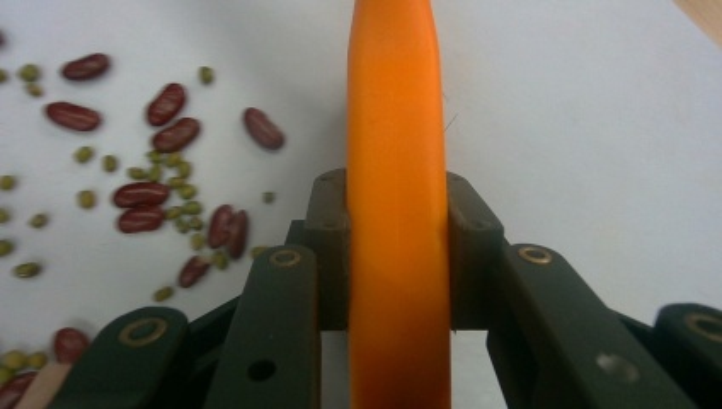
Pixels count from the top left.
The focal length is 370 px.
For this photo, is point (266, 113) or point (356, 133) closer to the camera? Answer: Point (356, 133).
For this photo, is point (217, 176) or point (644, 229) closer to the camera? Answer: Point (217, 176).
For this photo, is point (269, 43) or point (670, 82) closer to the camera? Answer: Point (269, 43).
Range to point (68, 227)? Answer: Roughly 10.8 cm.
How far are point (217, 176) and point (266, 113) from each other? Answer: Roughly 2.9 cm.
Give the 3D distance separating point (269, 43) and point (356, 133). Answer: Roughly 8.4 cm.
